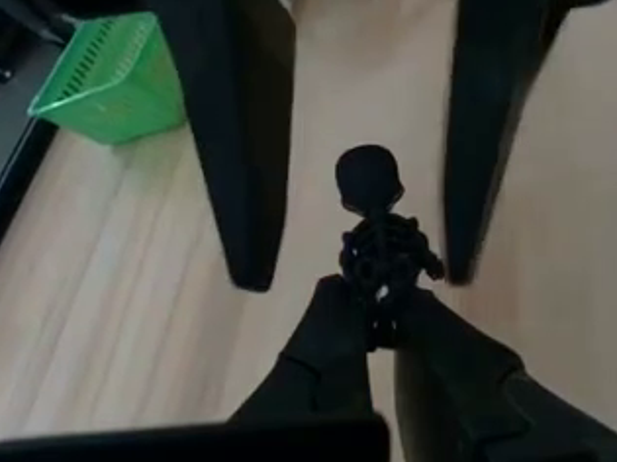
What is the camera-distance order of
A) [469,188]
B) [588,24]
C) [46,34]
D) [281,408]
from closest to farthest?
[281,408] < [469,188] < [588,24] < [46,34]

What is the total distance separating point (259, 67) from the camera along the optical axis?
122 millimetres

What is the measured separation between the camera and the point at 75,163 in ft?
1.65

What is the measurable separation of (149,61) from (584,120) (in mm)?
270

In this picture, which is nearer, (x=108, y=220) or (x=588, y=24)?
(x=588, y=24)

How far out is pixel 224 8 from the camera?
0.11 m

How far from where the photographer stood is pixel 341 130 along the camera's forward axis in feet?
1.08

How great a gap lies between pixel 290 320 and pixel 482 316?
0.09 m

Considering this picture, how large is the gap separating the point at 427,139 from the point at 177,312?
0.15m

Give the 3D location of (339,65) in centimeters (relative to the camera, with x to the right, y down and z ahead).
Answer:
(1.8, -9.6, 36.3)

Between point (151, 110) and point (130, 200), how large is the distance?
60 millimetres

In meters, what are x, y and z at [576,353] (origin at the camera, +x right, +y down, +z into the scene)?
(0.086, 0.039, 0.199)

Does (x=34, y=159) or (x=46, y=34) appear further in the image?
(x=46, y=34)

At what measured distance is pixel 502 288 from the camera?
0.23 m

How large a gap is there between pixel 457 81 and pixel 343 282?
0.04 metres

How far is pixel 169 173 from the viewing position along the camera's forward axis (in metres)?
0.41

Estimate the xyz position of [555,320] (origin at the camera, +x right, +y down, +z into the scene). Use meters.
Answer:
(0.083, 0.030, 0.209)

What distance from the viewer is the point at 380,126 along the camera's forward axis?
313 mm

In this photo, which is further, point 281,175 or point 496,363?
point 281,175

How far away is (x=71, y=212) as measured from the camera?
46.1 cm

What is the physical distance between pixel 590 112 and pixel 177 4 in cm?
18.6

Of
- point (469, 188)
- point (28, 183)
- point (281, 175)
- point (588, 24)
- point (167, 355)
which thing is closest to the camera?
point (469, 188)

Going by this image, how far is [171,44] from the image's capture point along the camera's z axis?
11.6 cm
